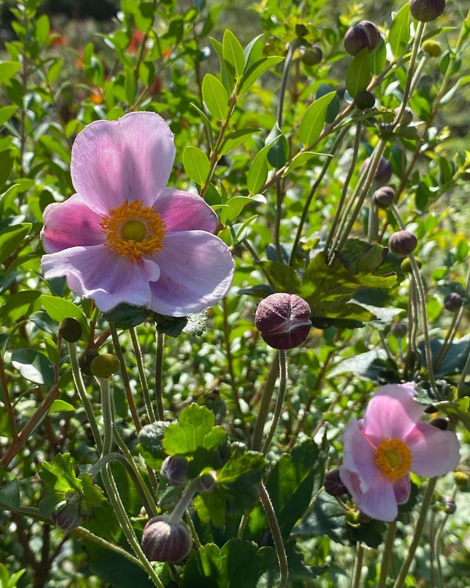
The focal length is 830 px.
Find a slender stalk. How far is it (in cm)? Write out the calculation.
Position in the image: (278, 401)
Edges: (265, 454), (284, 350)
Size in pixels = √((284 − 265)² + (454 − 350)²) = 106 px
Physical size ≈ 3.5 cm
Depth = focal length × physical size ÷ size in pixels = 830 × 3.5 ÷ 106 = 27.4 cm
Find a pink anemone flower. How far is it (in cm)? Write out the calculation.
Position in the image: (134, 224)
Edges: (83, 129), (184, 314)
Size in pixels = √((184 − 83)² + (314 − 129)²) = 211 px
Physical size ≈ 7.0 cm
Depth = focal length × physical size ÷ size in pixels = 830 × 7.0 ÷ 211 = 27.5 cm
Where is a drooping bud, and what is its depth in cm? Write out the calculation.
Position in the image: (283, 320)
Edges: (265, 298), (301, 344)
Size in pixels = √((301 − 265)² + (344 − 298)²) = 58 px
Physical size ≈ 1.9 cm
Depth = focal length × physical size ÷ size in pixels = 830 × 1.9 ÷ 58 = 27.2 cm
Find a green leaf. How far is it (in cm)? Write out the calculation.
Position in the image: (193, 431)
Edges: (162, 444), (214, 421)
Size in pixels = √((214 − 162)² + (444 − 421)²) = 57 px
Physical size ≈ 1.7 cm
Depth = focal length × physical size ÷ size in pixels = 830 × 1.7 ÷ 57 = 24.8 cm
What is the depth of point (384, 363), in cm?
35.7
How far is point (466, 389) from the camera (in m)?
0.320
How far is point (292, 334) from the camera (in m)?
0.264
